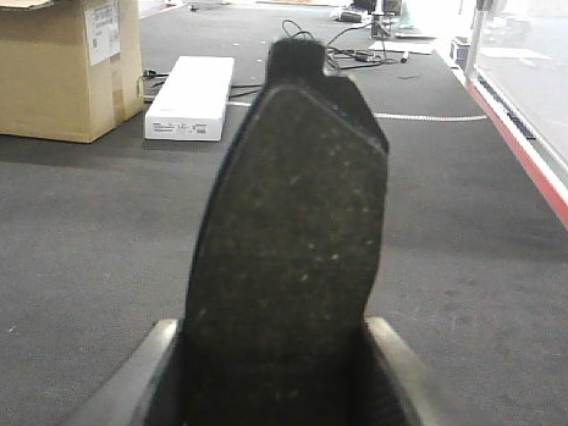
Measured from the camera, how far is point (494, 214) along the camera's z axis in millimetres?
877

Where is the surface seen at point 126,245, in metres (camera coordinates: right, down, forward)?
(-0.193, 0.041, 0.734)

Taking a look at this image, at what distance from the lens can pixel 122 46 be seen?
114.8 cm

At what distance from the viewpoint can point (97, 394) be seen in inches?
3.68

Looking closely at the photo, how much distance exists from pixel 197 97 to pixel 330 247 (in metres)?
1.135

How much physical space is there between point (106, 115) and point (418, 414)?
110.2cm

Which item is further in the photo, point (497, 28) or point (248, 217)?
point (497, 28)

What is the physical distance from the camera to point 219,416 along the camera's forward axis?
4.69 inches

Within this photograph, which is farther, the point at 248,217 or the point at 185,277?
the point at 185,277

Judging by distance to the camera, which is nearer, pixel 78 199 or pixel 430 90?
pixel 78 199

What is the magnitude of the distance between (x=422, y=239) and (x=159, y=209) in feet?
1.171

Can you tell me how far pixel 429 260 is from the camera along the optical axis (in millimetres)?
738

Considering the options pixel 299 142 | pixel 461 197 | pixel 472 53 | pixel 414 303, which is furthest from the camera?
pixel 472 53

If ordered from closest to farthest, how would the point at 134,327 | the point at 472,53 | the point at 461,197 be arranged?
the point at 134,327
the point at 461,197
the point at 472,53

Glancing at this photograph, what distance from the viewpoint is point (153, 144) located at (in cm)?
108.4

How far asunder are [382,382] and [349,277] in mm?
21

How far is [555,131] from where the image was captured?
1.072 m

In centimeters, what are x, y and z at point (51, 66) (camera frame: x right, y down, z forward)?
(-39.3, -24.8, 101.7)

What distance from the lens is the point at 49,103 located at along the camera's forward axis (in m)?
1.045

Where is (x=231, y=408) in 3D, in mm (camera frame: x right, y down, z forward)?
(-10, 38, 119)

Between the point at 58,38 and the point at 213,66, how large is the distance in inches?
20.71

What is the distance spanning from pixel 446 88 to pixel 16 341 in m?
1.316

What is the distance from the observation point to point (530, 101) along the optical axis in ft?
4.027
